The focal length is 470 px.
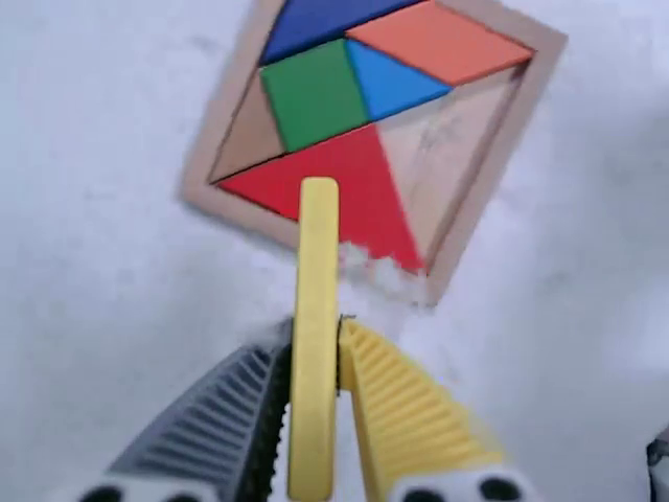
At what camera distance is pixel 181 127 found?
210mm

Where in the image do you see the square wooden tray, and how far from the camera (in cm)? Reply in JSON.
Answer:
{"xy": [225, 136], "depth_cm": 20.4}

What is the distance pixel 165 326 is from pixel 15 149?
0.343 ft

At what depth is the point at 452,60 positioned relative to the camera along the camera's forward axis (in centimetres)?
19.4

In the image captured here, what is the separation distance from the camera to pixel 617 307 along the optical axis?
20.9 cm

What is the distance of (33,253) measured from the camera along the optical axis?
218mm

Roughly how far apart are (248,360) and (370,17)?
0.499ft

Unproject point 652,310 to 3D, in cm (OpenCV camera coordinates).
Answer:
(14.0, 2.5, 20.8)

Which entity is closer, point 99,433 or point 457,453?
point 457,453

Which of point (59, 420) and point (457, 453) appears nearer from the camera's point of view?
point (457, 453)

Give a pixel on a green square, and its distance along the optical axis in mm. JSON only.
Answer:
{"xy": [315, 94], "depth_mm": 198}

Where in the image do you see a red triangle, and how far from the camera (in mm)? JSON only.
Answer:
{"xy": [367, 188], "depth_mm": 203}

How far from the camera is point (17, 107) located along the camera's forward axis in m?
0.211

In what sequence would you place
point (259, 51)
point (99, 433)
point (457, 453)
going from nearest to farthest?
point (457, 453) → point (259, 51) → point (99, 433)

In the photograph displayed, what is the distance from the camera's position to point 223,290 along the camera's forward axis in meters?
0.217

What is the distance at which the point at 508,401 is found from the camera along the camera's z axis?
0.704 ft

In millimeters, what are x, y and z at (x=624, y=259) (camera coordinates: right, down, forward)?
(127, 3, 207)

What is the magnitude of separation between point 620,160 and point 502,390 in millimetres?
113

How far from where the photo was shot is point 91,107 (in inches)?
8.28

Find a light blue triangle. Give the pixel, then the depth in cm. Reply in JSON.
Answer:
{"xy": [393, 84], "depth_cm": 19.7}
